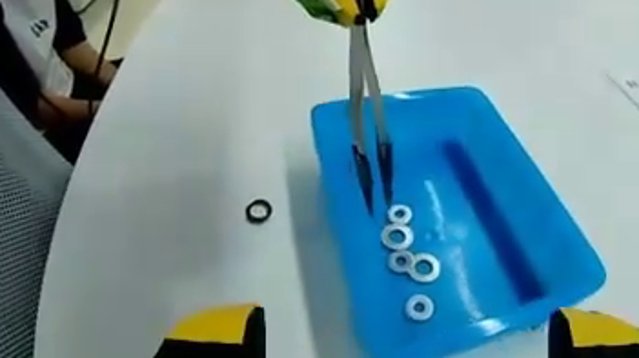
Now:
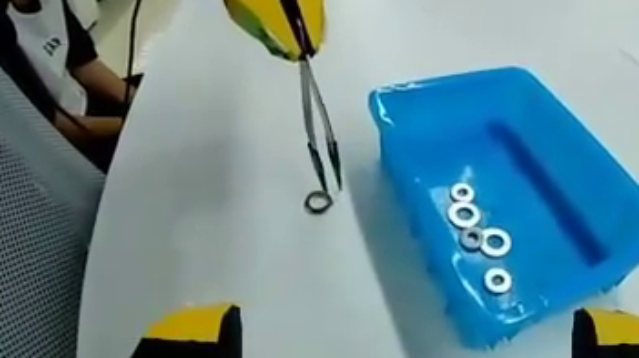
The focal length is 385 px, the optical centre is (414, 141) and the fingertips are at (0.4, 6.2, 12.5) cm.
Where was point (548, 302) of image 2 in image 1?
[470, 334]
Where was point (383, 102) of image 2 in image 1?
[325, 117]
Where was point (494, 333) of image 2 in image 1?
out of view
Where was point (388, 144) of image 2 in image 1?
[328, 159]
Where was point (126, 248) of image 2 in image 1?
[85, 243]
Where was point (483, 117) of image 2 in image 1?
[434, 135]
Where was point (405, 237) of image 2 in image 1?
[335, 255]
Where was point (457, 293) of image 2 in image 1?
[375, 318]
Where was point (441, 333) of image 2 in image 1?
[358, 355]
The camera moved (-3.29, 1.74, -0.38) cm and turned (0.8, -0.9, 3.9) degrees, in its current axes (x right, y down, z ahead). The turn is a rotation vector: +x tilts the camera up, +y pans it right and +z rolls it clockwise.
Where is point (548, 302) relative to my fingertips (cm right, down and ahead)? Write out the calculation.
In image 1: (470, 334)
Lens distortion: too large to triangulate
Estimated depth ≈ 14.1 cm
Right of the camera ≈ 5.5 cm
Down from the camera ≈ 6.6 cm
Offset = (right, down, depth) - fingertips = (5.5, 6.6, 14.1) - (0.4, 6.2, 12.5) = (5.1, 0.4, 1.6) cm
Would the fingertips close on that exact spot? no
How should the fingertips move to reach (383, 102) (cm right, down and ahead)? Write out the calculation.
In image 1: (325, 117)
Lens distortion: small
With the camera's turn undone = (325, 117) rotated by (-0.8, 0.9, -3.9) degrees = (330, 128)
Disparity in x = 330 - 383 = -53 px
Pixels from centre = 330 - 414 = -84 px
Depth = (focal length × move right - pixels from centre × move ahead) / disparity = (385 × (-3.29) - (-84) × (-0.38)) / (-53) = (-1266.65 - 31.92) / (-53) = -1298.57 / (-53) = 24.5 cm
Right of the camera = (x - centre x) × depth / focal length = (383 - 414) × 24.5 / 385 = -2.0 cm
Down from the camera = (y - centre y) × depth / focal length = (102 - 141) × 24.5 / 385 = -2.5 cm
Offset = (right, down, depth) - fingertips = (-2.0, -2.5, 24.5) - (0.4, 6.2, 12.5) = (-2.4, -8.7, 12.0) cm
Would the fingertips close on that exact spot? no
